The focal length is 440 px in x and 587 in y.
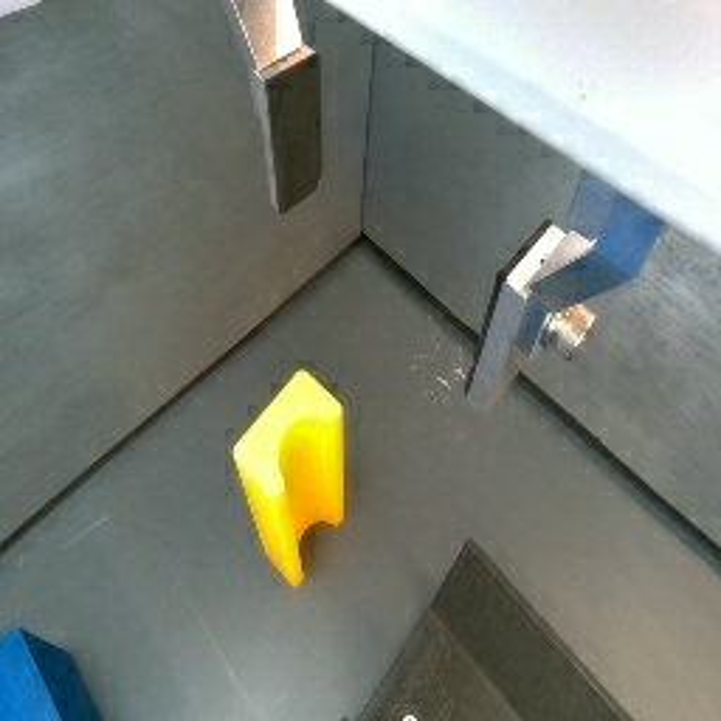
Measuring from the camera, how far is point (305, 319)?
37.4 cm

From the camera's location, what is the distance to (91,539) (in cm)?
28.7

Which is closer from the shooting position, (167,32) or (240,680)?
(240,680)

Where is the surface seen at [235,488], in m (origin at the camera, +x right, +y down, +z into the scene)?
(-0.081, 0.065, 0.304)

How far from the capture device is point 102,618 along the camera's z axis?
26.5 centimetres

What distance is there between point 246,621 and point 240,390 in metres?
0.129

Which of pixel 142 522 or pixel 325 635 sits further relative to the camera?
pixel 142 522

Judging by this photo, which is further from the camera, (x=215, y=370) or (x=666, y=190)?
(x=215, y=370)

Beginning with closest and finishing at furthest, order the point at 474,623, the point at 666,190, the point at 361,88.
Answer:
the point at 666,190, the point at 474,623, the point at 361,88

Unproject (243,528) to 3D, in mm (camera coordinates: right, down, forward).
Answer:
(-72, 82, 291)

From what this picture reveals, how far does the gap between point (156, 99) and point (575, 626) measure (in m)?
0.384

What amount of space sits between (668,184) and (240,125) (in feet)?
1.111

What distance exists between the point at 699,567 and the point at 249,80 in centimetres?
41.1

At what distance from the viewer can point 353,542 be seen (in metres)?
0.287

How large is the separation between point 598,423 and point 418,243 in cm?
17.6

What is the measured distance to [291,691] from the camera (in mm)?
248

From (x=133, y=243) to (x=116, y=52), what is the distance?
0.323 feet

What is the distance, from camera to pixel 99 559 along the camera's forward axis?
28.1 cm

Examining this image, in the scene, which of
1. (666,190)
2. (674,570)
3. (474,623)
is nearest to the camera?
(666,190)

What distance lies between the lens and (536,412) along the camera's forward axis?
33.2 cm

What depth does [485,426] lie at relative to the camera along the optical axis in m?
0.327

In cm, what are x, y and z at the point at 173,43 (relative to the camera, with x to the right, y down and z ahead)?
(-13.1, -17.6, 32.0)

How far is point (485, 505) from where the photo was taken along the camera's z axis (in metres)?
0.299
